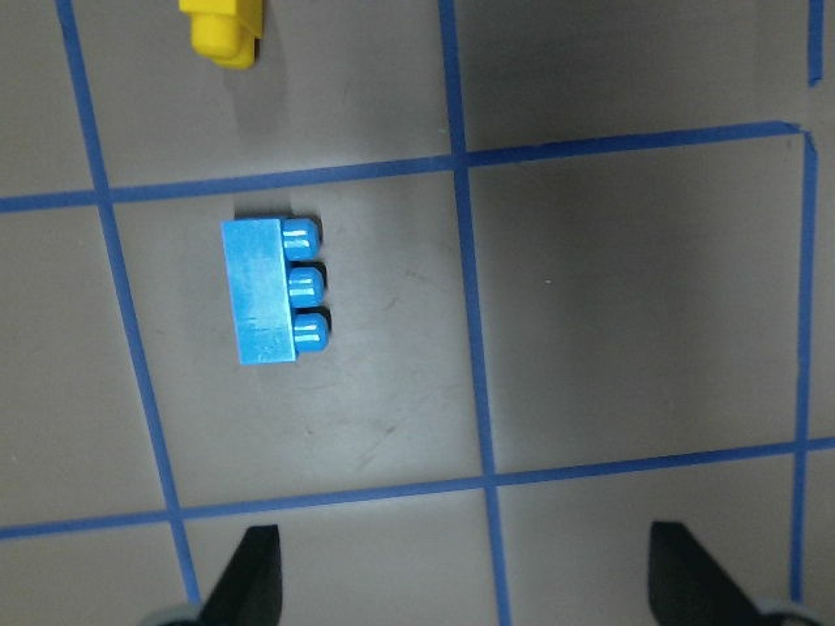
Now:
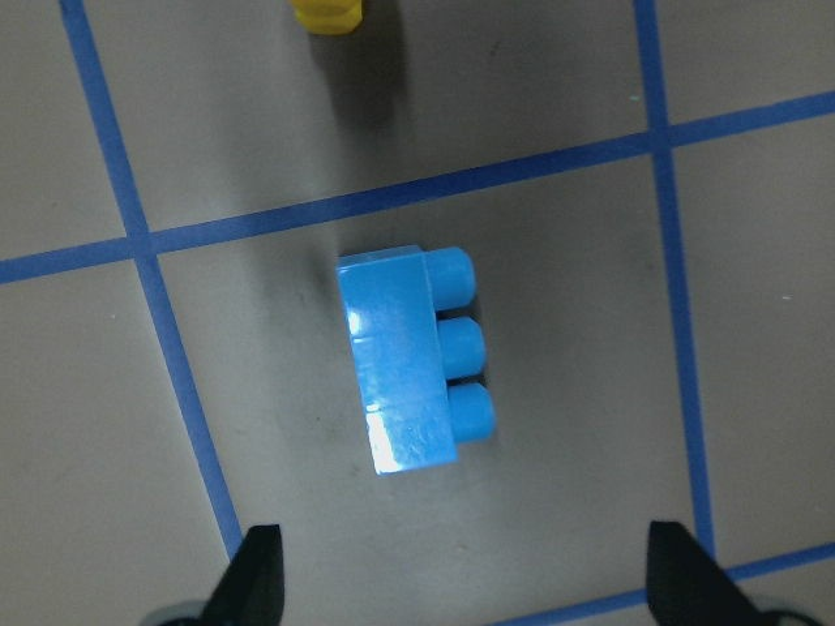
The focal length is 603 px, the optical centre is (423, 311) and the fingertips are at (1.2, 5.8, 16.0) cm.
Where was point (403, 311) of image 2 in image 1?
[264, 258]
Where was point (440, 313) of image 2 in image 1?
[292, 262]
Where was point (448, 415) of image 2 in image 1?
[290, 329]
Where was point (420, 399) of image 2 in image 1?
[272, 317]
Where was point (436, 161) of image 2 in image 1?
[303, 159]
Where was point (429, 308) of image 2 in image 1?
[281, 258]
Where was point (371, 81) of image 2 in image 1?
[262, 102]
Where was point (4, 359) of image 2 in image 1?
[5, 265]
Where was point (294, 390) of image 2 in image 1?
[198, 307]
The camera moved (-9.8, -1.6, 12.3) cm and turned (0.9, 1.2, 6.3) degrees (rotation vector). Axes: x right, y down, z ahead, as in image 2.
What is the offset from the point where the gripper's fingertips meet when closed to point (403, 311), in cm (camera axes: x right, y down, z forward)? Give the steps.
Match in image 1: (264, 258)
Lens distortion: small
Corrected for the turn = (264, 258) rotated by (-0.9, -1.2, -6.3) degrees = (246, 286)
Parallax in x = 246 − 403 = -157 px
Pixels from centre = 246 − 423 = -177 px
Depth = (focal length × move right − pixels from centre × move ahead) / parallax = (603 × (-9.8) − (-177) × 12.3) / (-157) = (-5909.4 − (-2177.1)) / (-157) = -3732.3 / (-157) = 23.8 cm
Right of the camera = (x − centre x) × depth / focal length = (403 − 423) × 23.8 / 603 = -0.8 cm
Down from the camera = (y − centre y) × depth / focal length = (311 − 311) × 23.8 / 603 = 0.0 cm
From the fingertips = (right, down, depth) − fingertips = (-0.8, 0.0, 23.8) − (1.2, 5.8, 16.0) = (-2.0, -5.8, 7.8) cm
Is that point where the fingertips would close? no
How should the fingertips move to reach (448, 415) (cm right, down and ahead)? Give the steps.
Match in image 1: (290, 329)
Lens distortion: small
Corrected for the turn = (290, 329) rotated by (-0.9, -1.2, -6.3) degrees = (280, 354)
Parallax in x = 280 − 448 = -168 px
Pixels from centre = 280 − 423 = -143 px
Depth = (focal length × move right − pixels from centre × move ahead) / parallax = (603 × (-9.8) − (-143) × 12.3) / (-168) = (-5909.4 − (-1758.9)) / (-168) = -4150.5 / (-168) = 24.7 cm
Right of the camera = (x − centre x) × depth / focal length = (448 − 423) × 24.7 / 603 = 1.0 cm
Down from the camera = (y − centre y) × depth / focal length = (415 − 311) × 24.7 / 603 = 4.3 cm
From the fingertips = (right, down, depth) − fingertips = (1.0, 4.3, 24.7) − (1.2, 5.8, 16.0) = (-0.2, -1.5, 8.7) cm
Is that point where the fingertips would close? no
